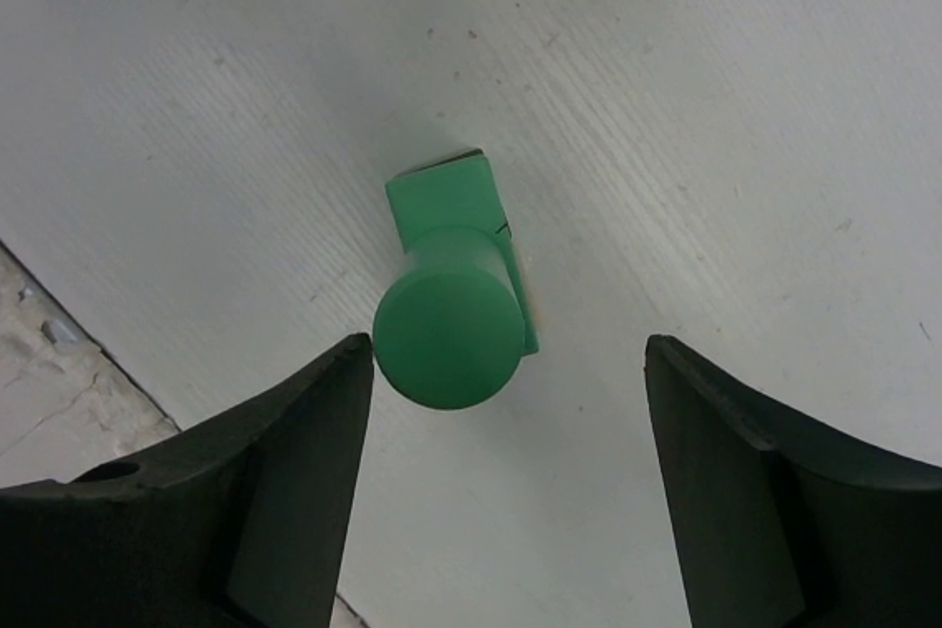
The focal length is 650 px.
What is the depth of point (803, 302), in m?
0.27
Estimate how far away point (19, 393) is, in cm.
24.2
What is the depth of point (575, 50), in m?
0.24
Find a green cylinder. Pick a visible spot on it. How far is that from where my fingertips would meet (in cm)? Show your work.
Where the fingertips would meet: at (513, 334), depth: about 14.9 cm
Green cylinder: at (449, 323), depth: about 12.0 cm
Ahead = object depth - fingertip depth = 12.0 - 14.9 = -2.9 cm
Right of the fingertips: about -1.2 cm
Down from the fingertips: about -0.5 cm
Straight-line distance = sqrt(ahead^2 + right^2 + down^2) = sqrt((-2.9)^2 + (-1.2)^2 + (-0.5)^2) = 3.2 cm
